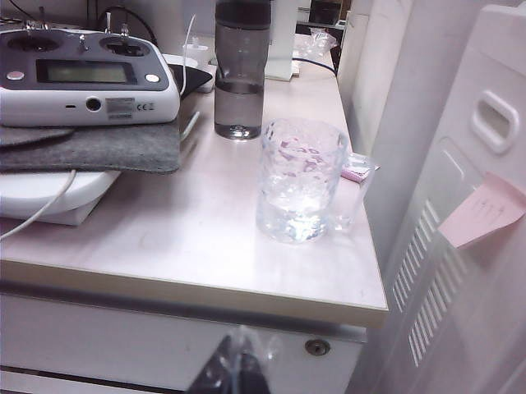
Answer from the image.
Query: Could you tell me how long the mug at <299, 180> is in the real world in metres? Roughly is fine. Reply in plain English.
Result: About 0.12 metres.
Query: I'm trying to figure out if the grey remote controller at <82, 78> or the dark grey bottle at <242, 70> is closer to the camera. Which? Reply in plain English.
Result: It looks like the grey remote controller is nearer.
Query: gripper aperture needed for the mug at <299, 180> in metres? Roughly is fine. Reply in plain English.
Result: Best guess: 0.07 metres.
